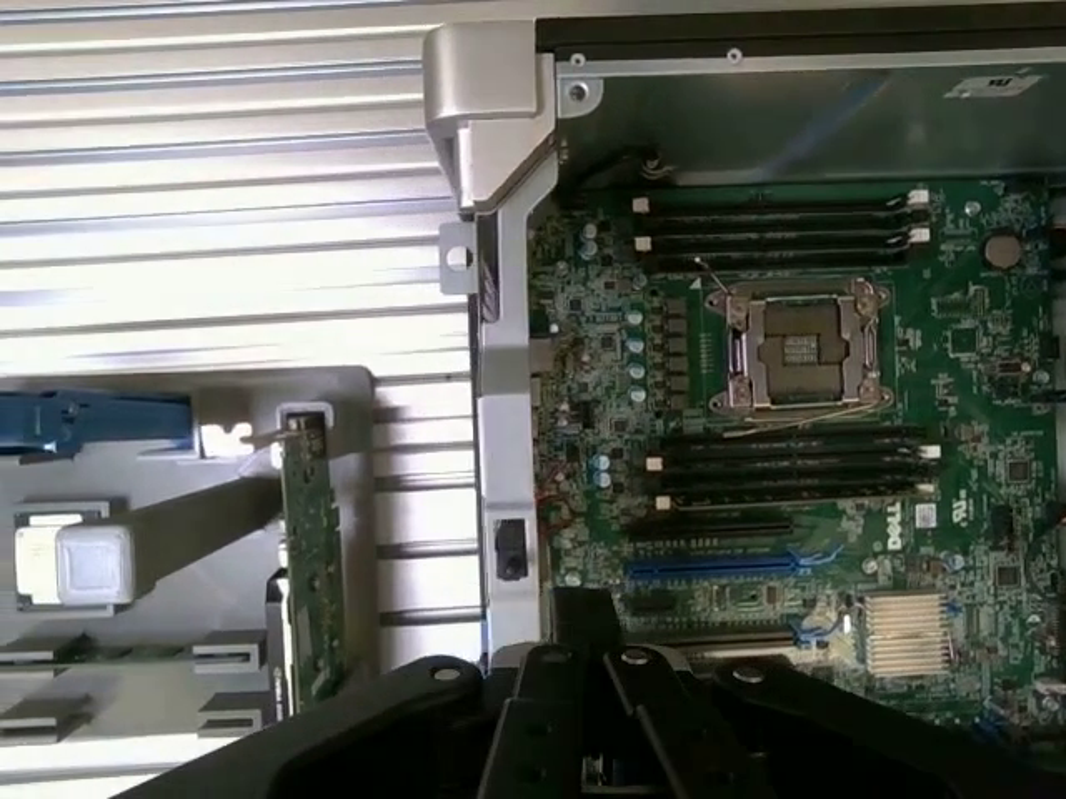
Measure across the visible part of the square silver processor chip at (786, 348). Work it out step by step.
Actual span ≈ 7.9 cm
Opposite edges: (730, 350), (876, 345)
Span in the image = √((876 − 730)² + (350 − 345)²) = 146 px
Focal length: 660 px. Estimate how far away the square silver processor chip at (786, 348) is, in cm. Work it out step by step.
Depth = focal length × actual span / span in the image = 660 × 7.9 / 146 = 35.7 cm
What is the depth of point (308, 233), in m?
0.378
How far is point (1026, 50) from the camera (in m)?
0.222
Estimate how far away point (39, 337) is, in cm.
37.8
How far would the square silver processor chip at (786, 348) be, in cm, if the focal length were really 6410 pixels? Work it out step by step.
Depth = focal length × actual span / span in the image = 6410 × 7.9 / 146 = 346.8 cm
